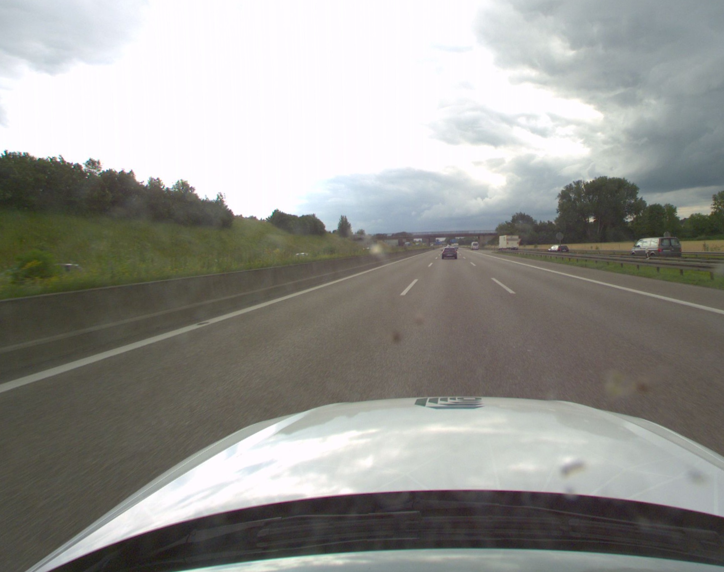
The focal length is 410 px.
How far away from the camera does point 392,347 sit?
632 centimetres

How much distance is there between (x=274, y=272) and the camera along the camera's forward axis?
14.6 meters

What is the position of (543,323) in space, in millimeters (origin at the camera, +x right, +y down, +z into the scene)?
(3497, 736, 7392)

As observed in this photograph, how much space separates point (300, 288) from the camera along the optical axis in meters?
16.5

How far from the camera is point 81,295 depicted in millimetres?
7573

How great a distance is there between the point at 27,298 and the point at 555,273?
19679 mm

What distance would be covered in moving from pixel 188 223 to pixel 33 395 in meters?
69.1

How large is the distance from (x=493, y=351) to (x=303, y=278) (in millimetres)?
12239

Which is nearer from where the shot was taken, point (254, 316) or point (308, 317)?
point (308, 317)

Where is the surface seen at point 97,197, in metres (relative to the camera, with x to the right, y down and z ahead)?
(-30.23, -10.67, 54.54)

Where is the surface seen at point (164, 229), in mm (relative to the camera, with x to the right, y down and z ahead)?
(-26101, -8028, 62146)

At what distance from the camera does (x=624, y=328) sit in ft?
21.6

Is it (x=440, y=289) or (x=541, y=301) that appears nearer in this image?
(x=541, y=301)

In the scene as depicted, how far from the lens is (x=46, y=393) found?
5436mm

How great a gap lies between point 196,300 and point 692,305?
11685mm

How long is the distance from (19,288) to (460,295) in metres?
9.76

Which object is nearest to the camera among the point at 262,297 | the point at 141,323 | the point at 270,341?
the point at 270,341

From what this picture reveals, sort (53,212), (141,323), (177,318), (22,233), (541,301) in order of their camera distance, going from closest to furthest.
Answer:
(141,323) → (177,318) → (541,301) → (22,233) → (53,212)

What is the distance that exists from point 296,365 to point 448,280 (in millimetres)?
12720

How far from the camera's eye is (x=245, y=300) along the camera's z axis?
490 inches

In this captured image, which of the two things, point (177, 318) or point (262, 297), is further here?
point (262, 297)

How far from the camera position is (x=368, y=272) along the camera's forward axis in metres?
26.2

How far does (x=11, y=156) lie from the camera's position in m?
47.4
